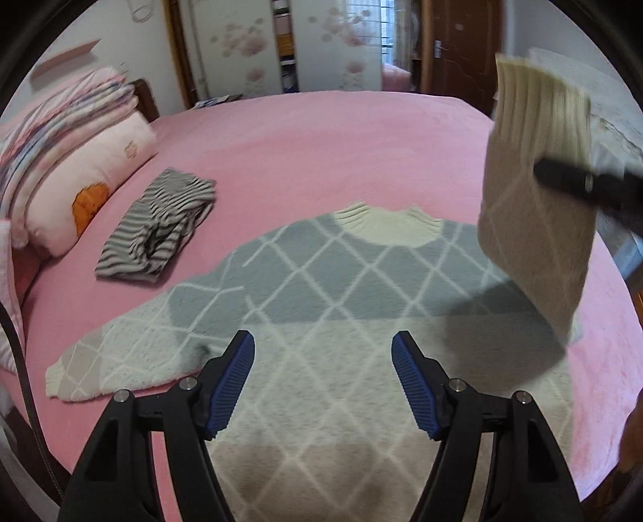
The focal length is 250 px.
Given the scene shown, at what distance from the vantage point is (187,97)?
1.581 metres

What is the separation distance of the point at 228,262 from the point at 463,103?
1.403 meters

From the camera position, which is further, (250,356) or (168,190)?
(168,190)

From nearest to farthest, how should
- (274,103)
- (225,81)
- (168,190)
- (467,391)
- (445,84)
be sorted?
1. (467,391)
2. (168,190)
3. (274,103)
4. (225,81)
5. (445,84)

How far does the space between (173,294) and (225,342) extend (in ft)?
0.390

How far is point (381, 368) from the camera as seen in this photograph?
0.223 m

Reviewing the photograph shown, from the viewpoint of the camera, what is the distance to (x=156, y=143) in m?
0.708

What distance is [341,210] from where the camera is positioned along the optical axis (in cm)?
36.8

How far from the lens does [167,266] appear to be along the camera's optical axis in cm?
34.5

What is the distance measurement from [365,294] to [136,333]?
0.306m

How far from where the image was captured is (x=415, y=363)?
8.7 cm

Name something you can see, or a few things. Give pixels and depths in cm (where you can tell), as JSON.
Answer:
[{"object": "crumpled grey-and-white striped garment", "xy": [161, 228], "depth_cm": 32.7}, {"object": "pink bedspread", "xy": [322, 140], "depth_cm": 59.5}, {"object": "pillow", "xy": [84, 180]}, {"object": "sweater sleeve", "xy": [535, 224]}]

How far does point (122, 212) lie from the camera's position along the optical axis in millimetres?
489

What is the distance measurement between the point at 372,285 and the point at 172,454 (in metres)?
0.262

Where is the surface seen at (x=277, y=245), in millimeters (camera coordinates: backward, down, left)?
(-329, -36, 58)

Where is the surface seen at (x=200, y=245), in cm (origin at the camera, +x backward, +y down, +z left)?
(-37.0, -4.5, 19.6)

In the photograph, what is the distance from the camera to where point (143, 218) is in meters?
0.372

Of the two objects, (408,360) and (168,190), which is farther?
(168,190)
